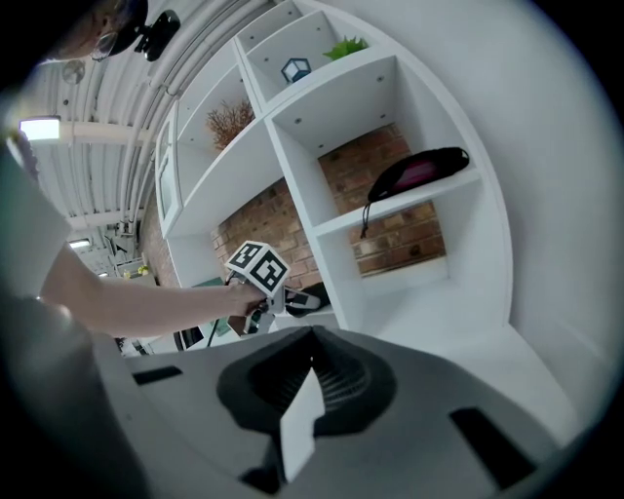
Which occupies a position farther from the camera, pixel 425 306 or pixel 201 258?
pixel 201 258

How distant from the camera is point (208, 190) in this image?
37.8cm

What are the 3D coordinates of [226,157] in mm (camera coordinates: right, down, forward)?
(-206, -221, 289)

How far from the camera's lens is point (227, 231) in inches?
30.04

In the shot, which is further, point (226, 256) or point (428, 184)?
point (226, 256)

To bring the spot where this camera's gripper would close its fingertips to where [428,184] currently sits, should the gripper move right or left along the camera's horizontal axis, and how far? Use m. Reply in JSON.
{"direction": "right", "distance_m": 0.155}

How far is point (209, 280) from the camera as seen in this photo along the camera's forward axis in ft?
2.119

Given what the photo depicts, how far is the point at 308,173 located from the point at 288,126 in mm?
113

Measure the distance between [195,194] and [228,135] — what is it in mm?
212

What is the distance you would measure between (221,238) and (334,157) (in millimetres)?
747

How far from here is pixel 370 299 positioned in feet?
1.364

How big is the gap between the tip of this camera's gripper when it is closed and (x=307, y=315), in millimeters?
267

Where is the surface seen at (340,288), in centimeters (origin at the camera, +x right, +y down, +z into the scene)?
(4.9, 6.9, 25.3)

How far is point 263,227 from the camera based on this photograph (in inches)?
25.83

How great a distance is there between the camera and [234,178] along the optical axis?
38.9 centimetres

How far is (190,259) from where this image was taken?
59.5 centimetres

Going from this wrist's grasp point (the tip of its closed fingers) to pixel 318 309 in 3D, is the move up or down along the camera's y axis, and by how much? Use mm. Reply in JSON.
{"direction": "down", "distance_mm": 94}

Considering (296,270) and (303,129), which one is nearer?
(303,129)

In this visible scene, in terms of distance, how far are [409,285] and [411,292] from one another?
3.4 cm

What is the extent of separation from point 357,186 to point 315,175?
0.675 feet

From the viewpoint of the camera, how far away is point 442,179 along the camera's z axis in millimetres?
142

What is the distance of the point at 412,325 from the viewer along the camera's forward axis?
9.73 inches

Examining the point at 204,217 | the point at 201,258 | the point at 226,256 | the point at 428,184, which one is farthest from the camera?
the point at 226,256

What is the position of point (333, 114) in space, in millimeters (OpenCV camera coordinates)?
(46, -294, 251)

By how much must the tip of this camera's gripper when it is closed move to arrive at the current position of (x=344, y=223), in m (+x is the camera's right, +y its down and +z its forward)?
(0.052, -0.090, 0.098)

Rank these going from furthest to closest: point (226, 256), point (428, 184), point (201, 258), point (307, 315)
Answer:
point (226, 256), point (201, 258), point (307, 315), point (428, 184)

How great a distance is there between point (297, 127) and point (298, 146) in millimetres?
44
